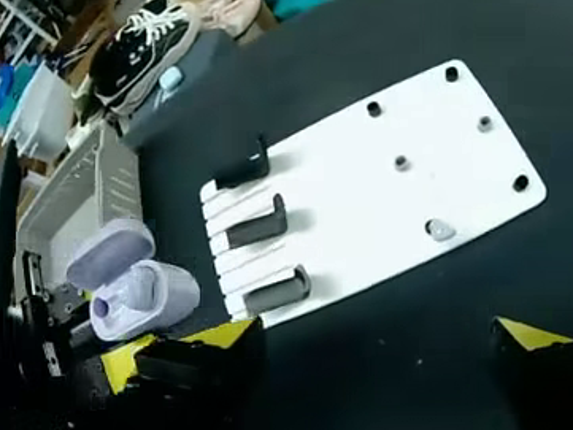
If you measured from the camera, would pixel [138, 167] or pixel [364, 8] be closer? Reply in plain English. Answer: Looks like pixel [364, 8].
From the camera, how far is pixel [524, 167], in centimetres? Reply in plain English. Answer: Somewhere near 21.7 cm.
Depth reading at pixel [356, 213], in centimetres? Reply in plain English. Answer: It's 27.4 cm away.
